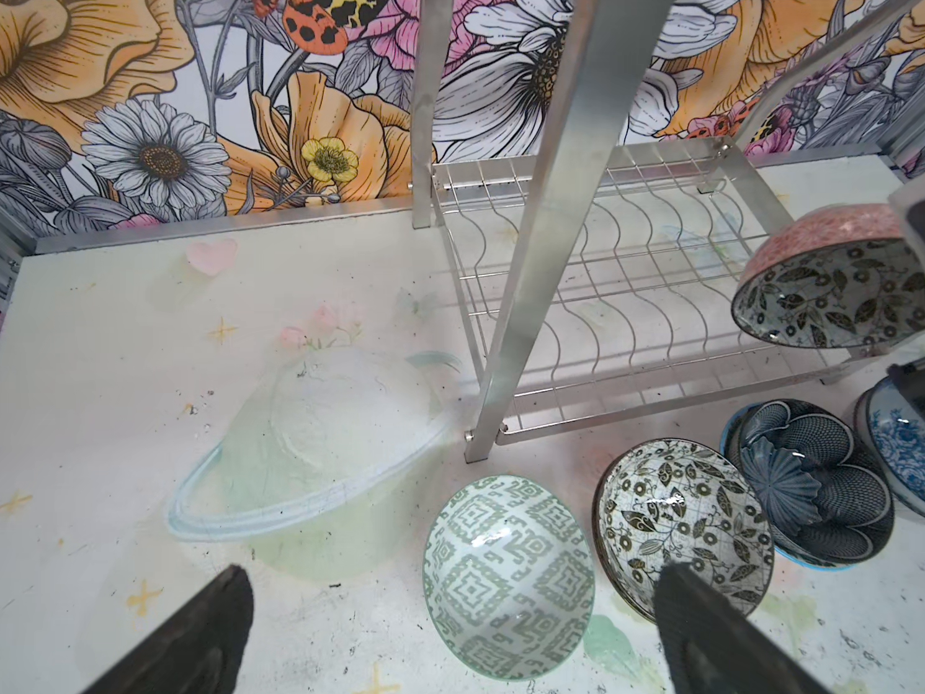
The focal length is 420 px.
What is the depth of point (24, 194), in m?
0.433
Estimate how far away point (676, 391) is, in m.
0.419
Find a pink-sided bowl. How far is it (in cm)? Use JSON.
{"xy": [834, 283], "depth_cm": 30.2}
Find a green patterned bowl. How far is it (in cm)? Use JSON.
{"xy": [507, 560], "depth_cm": 33.3}
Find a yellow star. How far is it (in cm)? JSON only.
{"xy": [375, 689], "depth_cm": 29.7}
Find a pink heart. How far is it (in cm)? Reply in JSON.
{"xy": [209, 257], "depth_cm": 45.4}
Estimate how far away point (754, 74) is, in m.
0.506
